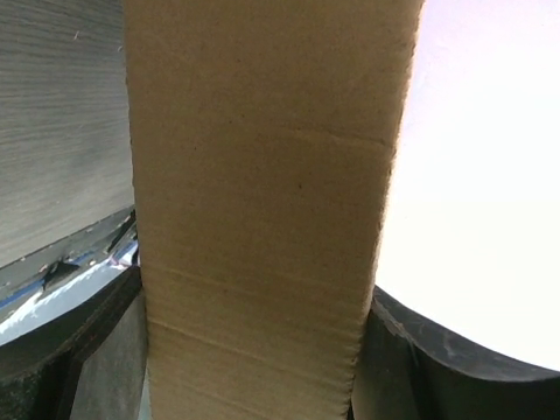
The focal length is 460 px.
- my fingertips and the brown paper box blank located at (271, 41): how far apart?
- Around 3.4 in.
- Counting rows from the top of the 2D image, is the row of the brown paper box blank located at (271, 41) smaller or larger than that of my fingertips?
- Smaller.
